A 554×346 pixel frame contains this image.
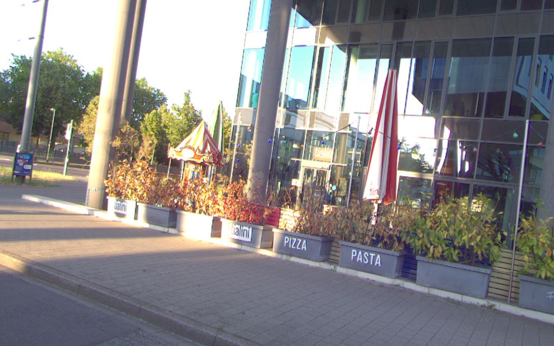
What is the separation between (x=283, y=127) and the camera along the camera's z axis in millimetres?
18014

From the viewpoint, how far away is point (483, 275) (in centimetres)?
564

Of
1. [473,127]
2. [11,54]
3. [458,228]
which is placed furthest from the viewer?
[11,54]

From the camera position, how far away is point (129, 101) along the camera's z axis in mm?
13919

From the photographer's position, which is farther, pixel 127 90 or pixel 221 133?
pixel 221 133

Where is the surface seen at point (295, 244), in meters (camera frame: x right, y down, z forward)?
(0.32, 1.22, 7.26)

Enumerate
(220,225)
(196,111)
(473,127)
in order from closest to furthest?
1. (220,225)
2. (473,127)
3. (196,111)

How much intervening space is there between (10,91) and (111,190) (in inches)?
2568

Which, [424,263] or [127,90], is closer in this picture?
[424,263]

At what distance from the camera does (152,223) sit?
9263mm

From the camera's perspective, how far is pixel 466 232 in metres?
5.76

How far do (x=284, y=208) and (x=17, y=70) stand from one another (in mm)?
73838

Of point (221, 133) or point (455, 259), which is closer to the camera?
point (455, 259)

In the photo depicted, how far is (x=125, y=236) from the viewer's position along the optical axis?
8.16m

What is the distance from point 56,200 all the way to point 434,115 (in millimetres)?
12926

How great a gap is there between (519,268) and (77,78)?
76188 mm

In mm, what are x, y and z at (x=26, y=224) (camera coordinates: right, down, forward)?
(-4808, 958, 8247)

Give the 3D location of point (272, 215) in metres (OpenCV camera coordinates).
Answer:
(-0.08, 0.82, 8.24)

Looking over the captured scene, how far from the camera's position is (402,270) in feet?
21.7

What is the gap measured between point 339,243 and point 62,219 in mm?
6073

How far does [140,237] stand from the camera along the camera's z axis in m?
8.20

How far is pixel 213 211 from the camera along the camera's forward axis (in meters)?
8.27

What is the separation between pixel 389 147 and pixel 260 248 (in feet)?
15.2
